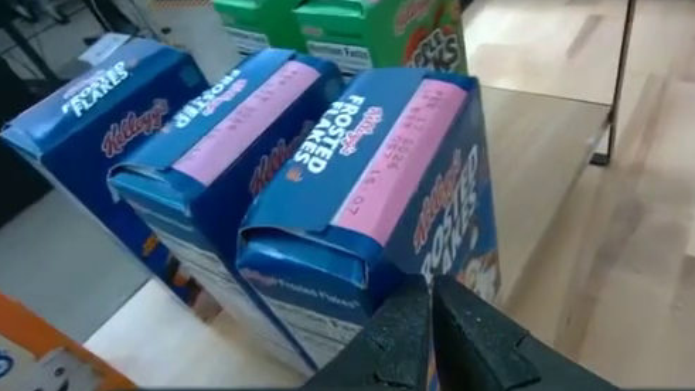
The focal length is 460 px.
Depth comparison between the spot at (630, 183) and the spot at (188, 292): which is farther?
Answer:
The spot at (630, 183)
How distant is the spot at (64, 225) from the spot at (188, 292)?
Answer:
202.7 cm
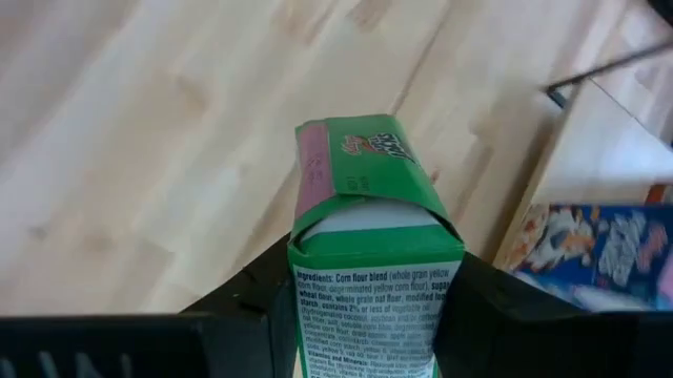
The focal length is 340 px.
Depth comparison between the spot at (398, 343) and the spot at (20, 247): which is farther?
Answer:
The spot at (20, 247)
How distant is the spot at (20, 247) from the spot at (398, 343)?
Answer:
29.5 cm
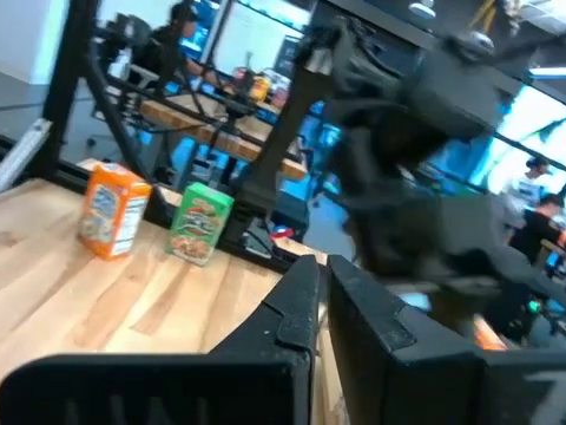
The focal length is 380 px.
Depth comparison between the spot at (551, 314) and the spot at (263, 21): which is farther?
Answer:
The spot at (263, 21)
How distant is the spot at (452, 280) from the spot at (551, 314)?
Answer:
369.7 cm
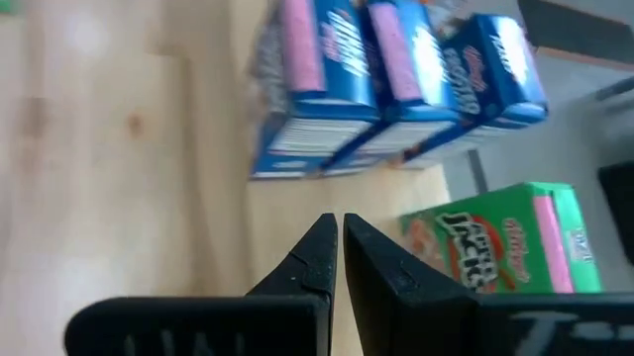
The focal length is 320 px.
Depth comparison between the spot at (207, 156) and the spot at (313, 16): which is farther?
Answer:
The spot at (207, 156)
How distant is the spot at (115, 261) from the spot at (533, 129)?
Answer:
208.0 cm
